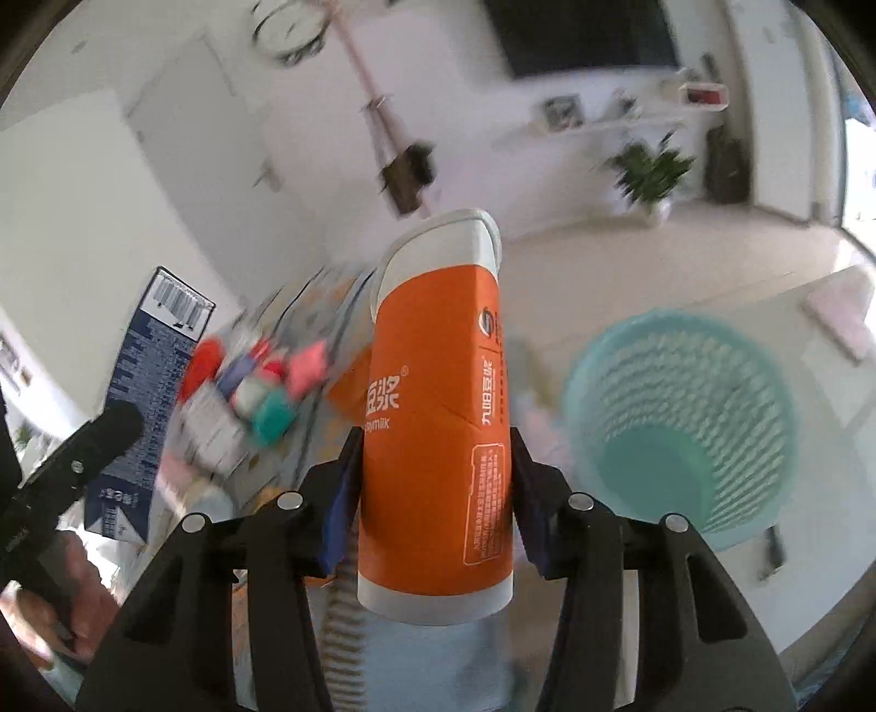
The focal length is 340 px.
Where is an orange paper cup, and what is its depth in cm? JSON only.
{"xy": [436, 483], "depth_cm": 8.8}
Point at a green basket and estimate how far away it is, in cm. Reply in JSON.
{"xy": [679, 414], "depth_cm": 39.3}
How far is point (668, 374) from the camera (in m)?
0.368
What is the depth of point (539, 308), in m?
1.398
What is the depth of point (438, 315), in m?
0.106
